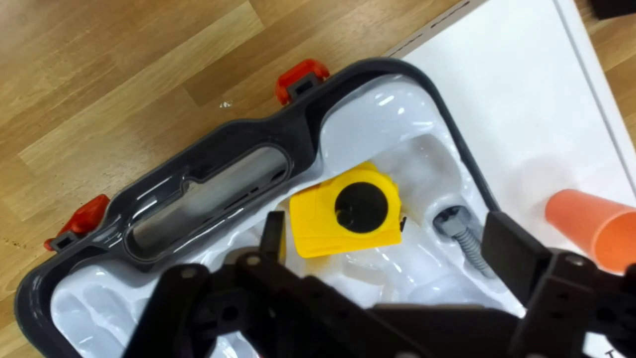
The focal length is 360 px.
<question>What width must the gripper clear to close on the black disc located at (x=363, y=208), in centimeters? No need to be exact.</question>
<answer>Roughly 3 cm.</answer>
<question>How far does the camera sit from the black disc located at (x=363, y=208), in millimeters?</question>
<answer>Roughly 198 mm.</answer>
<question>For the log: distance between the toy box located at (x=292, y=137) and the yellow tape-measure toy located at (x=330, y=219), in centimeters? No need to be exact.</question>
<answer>Roughly 5 cm in a straight line.</answer>
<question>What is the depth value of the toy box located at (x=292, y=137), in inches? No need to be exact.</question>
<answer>Estimated at 7 in.</answer>
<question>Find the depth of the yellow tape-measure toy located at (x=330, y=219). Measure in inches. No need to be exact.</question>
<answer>Approximately 8 in.</answer>
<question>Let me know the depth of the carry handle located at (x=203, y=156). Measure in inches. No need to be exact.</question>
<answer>Estimated at 7 in.</answer>
